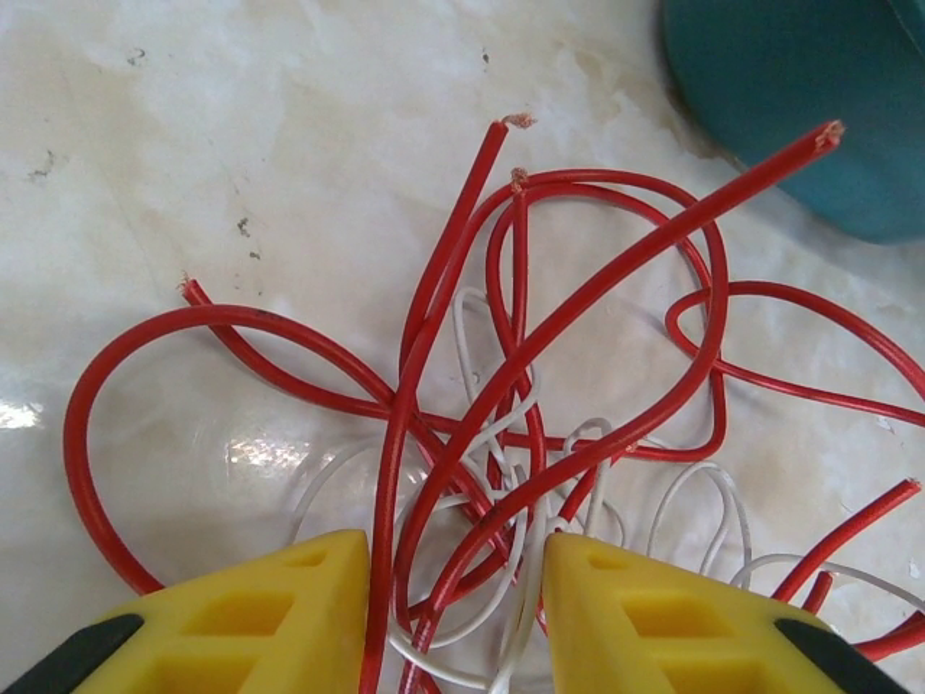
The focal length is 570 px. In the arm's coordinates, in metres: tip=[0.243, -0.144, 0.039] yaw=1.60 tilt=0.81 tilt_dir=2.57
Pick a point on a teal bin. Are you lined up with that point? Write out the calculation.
Teal bin: at (766, 68)
Going straight down, the gripper lands at: (426, 549)
Offset right in the image ≈ 0.088 m
Offset up in the image ≈ 0.118 m
Image right, in the arm's axes = (cos(yaw), sin(yaw)) = (cos(1.60), sin(1.60)) = (-0.029, 1.000)
Image up, in the arm's axes = (-sin(yaw), cos(yaw)) = (-1.000, -0.029)
Move = offset right * image right + offset up * image up = 0.088 * (-0.029, 1.000) + 0.118 * (-1.000, -0.029) = (-0.121, 0.085) m
Goal = tip + move = (0.243, -0.144) + (-0.121, 0.085) = (0.122, -0.059) m
Length of the move = sqrt((-0.121)^2 + 0.085^2) = 0.148 m
Lined up (within 0.02 m)? 0.148 >= 0.02, so no
